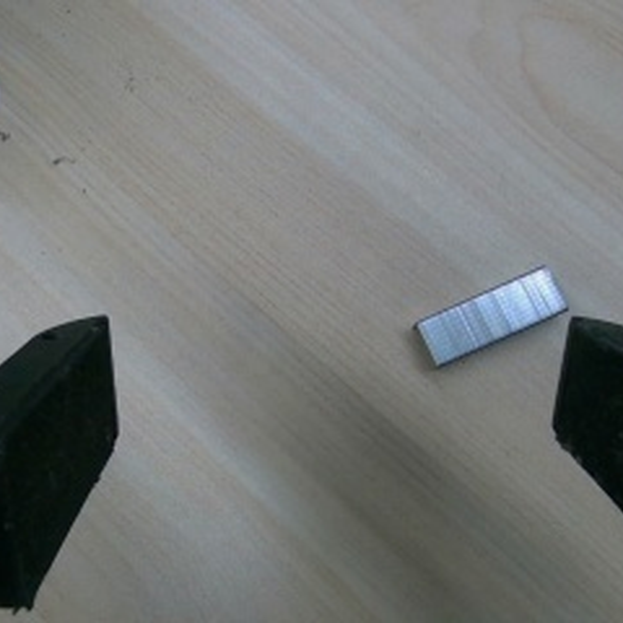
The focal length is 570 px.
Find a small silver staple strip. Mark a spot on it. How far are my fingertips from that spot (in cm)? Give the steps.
Where the fingertips would meet: at (331, 344), depth: about 11.2 cm
Small silver staple strip: at (460, 330), depth: about 14.0 cm
Ahead = object depth - fingertip depth = 14.0 - 11.2 = 2.8 cm
Right of the fingertips: about 3.4 cm
Down from the fingertips: about -0.2 cm
Straight-line distance = sqrt(ahead^2 + right^2 + down^2) = sqrt(2.8^2 + 3.4^2 + (-0.2)^2) = 4.4 cm
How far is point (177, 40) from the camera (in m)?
0.171
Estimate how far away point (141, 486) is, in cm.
14.8
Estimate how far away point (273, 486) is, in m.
0.145
